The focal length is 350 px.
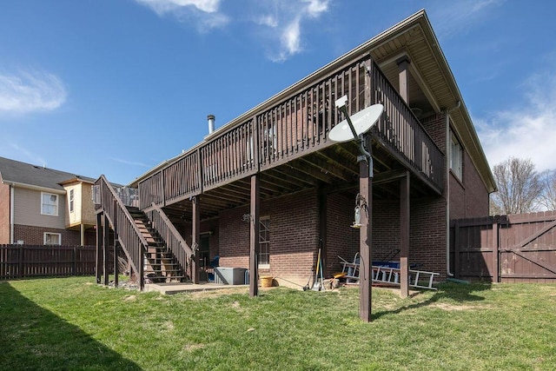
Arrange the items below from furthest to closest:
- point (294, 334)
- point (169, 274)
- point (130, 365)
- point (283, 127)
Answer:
1. point (169, 274)
2. point (283, 127)
3. point (294, 334)
4. point (130, 365)

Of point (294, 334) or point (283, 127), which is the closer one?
point (294, 334)

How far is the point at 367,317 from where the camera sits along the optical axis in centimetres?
520

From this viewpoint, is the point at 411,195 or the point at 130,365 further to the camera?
the point at 411,195

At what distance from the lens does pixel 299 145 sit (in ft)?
21.9

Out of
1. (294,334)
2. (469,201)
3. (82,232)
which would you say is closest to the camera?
(294,334)

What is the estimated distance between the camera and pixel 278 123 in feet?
24.2

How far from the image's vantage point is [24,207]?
834 inches

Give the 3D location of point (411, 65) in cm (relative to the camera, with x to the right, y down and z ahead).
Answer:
(320, -288, 839)

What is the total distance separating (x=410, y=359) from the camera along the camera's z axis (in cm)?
384

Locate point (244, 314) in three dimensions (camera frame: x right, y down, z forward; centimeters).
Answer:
(-56, 214, 582)

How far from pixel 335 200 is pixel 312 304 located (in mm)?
4084

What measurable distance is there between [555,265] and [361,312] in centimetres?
678

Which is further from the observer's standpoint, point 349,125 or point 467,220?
point 467,220

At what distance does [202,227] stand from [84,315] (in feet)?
27.6

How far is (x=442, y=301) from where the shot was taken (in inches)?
259

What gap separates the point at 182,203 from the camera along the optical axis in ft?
36.3

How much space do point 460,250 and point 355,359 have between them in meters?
7.65

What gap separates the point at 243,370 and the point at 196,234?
6.19m

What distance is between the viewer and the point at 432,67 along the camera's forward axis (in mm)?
8672

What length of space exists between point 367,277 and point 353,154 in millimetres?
2594

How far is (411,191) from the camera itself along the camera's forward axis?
966 centimetres

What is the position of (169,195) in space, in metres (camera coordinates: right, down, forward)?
(-3.40, 0.33, 11.00)
